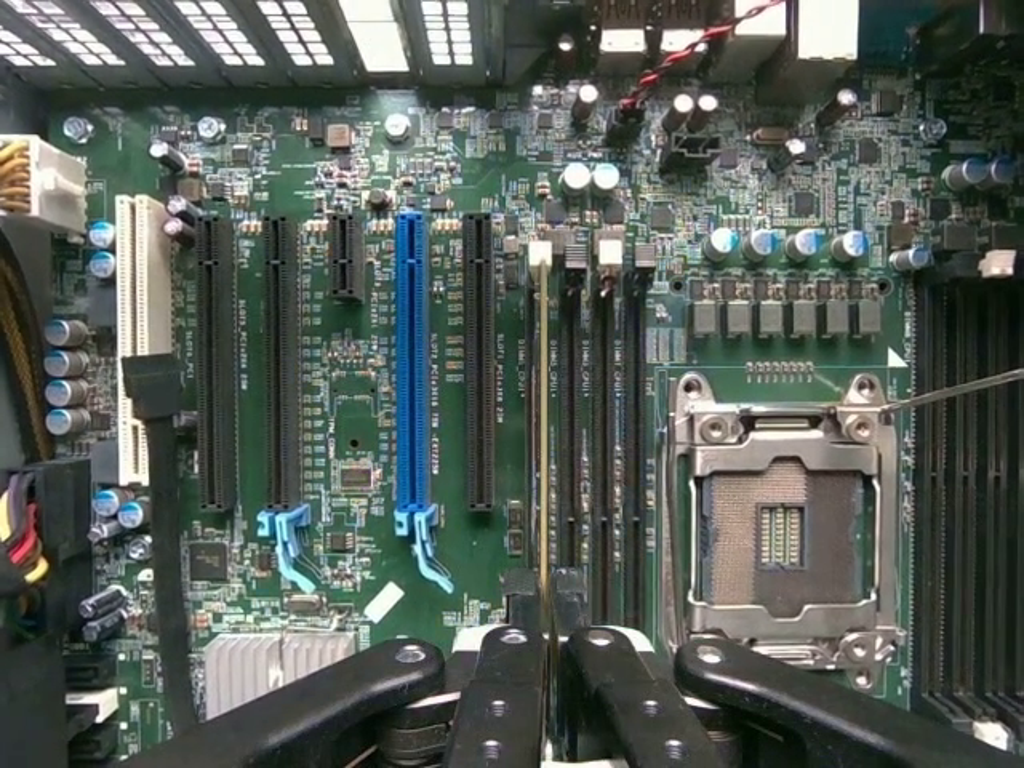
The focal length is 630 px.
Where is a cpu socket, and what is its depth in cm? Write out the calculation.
Pixel: (784, 492)
Endpoints: (674, 536), (896, 527)
Apparent span = √((896 - 674)² + (536 - 527)²) = 222 px
Actual span ≈ 7.2 cm
Depth = focal length × actual span / apparent span = 630 × 7.2 / 222 = 20.4 cm
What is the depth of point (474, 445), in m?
0.20
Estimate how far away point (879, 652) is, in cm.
19.7
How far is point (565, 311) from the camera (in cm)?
19.6
